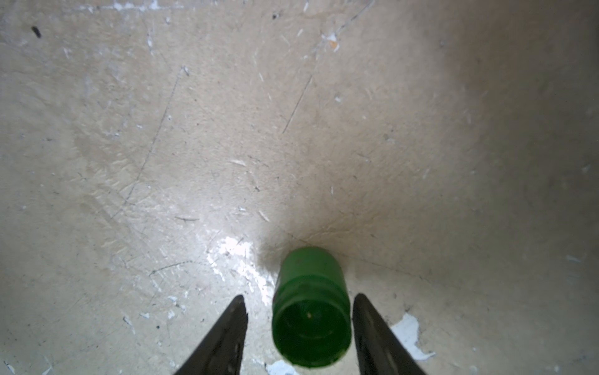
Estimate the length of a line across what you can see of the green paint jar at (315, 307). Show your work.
Actual size ~ 2.9 cm
Edges: (272, 307), (350, 307)
Size in pixels = 350 - 272 = 78 px
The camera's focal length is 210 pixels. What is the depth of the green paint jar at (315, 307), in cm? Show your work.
Depth = focal length * actual size / size in pixels = 210 * 2.9 / 78 = 7.8 cm
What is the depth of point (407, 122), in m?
0.09
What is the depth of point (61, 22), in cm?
9.2
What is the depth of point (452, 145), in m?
0.10
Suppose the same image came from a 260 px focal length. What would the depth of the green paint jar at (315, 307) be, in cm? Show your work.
Depth = focal length * actual size / size in pixels = 260 * 2.9 / 78 = 9.7 cm
